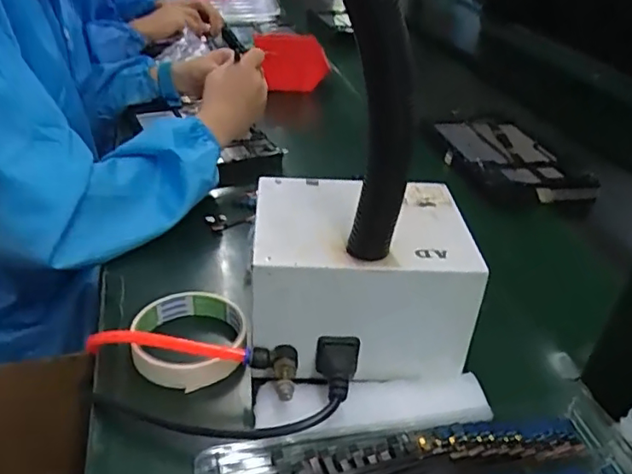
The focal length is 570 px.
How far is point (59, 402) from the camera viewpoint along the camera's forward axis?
0.71 meters

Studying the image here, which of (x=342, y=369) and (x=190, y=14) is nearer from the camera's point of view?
(x=342, y=369)

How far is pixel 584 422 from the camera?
1.260ft

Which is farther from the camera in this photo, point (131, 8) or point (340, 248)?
point (131, 8)

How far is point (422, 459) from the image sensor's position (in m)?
0.35

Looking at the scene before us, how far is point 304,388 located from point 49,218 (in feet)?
0.84

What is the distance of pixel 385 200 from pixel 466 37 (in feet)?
6.05

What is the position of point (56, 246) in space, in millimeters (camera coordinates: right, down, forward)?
(-226, 9, 497)

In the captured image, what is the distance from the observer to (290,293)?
37.0 centimetres

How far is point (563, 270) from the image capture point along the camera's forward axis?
71.6 centimetres

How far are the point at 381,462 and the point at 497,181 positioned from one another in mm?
391

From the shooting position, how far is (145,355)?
405 millimetres

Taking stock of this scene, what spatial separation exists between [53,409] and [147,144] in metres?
0.38

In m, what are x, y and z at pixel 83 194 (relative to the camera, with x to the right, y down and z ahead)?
(-0.206, -0.037, 0.503)

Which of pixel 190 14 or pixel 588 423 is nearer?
pixel 588 423

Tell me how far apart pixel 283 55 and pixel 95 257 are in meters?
0.50

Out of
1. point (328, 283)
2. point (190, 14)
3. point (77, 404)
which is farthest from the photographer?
point (190, 14)

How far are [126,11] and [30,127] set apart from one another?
606 millimetres

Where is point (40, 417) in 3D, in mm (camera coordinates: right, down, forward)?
(-346, 227, 716)

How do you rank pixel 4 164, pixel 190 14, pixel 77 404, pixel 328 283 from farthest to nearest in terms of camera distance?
pixel 190 14
pixel 77 404
pixel 4 164
pixel 328 283

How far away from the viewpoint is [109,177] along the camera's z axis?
0.56 m

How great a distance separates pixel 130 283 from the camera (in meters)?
0.54

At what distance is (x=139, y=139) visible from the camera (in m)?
0.58
